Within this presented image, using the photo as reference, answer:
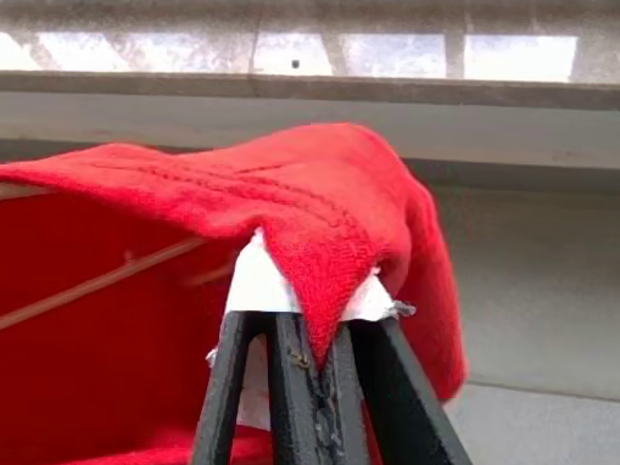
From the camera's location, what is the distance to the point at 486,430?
884mm

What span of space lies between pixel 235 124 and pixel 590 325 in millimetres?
450

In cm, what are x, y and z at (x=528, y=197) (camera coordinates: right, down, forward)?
(25.1, -3.9, 95.3)

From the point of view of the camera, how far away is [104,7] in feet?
2.633

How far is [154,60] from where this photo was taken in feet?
2.533

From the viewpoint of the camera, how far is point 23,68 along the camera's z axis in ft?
2.650

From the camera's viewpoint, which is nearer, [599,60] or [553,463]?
[599,60]

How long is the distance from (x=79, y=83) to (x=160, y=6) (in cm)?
11.4

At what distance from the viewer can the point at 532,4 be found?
0.704m

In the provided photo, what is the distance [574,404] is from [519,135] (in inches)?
11.94

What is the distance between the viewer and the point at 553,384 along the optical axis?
88.7 cm

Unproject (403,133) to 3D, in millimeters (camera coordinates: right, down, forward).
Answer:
(93, -100, 824)

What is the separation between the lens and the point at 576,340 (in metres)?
0.898

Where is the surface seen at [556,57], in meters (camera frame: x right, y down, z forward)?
(0.204, -0.146, 0.696)

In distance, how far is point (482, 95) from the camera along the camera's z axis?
73.5 cm

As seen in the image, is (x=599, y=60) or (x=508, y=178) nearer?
(x=599, y=60)

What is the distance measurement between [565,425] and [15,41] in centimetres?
71.8

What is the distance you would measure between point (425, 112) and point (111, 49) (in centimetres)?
31.5

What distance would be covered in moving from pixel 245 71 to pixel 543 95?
0.879 feet

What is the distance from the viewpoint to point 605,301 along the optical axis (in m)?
0.906
